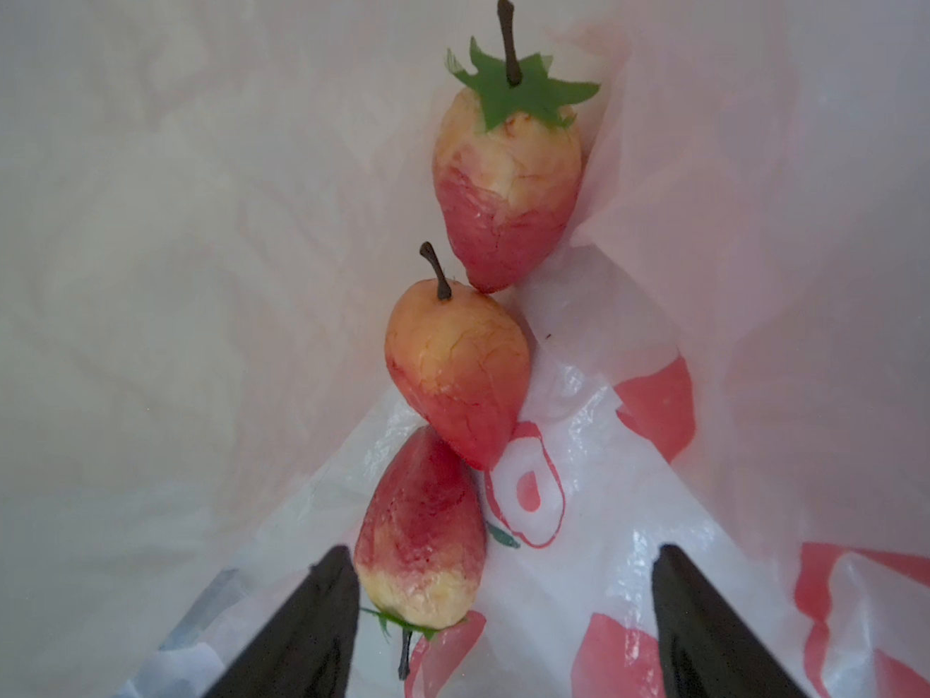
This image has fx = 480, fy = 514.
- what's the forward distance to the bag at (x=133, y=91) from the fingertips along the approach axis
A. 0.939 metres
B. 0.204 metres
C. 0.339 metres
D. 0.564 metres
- B
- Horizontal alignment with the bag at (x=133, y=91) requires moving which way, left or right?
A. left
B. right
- A
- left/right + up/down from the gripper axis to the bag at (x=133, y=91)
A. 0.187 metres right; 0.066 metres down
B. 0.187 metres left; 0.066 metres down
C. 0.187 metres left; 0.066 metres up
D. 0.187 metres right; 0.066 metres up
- C
